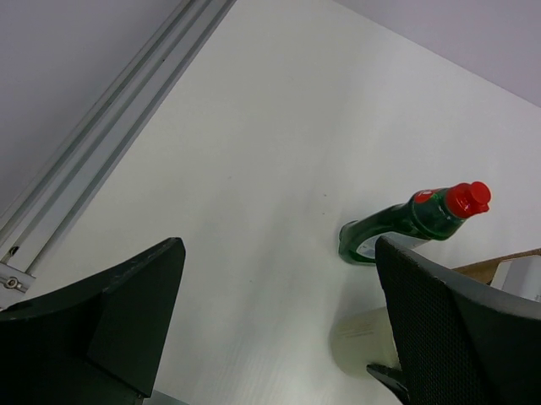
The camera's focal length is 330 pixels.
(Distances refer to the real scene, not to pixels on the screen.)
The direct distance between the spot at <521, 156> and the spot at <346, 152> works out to 34.8 centimetres.
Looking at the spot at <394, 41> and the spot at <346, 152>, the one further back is the spot at <394, 41>.
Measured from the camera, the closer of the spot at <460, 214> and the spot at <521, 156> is the spot at <460, 214>.
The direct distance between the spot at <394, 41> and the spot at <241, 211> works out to 46.4 centimetres.
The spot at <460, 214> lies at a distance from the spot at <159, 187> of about 34.2 centimetres.
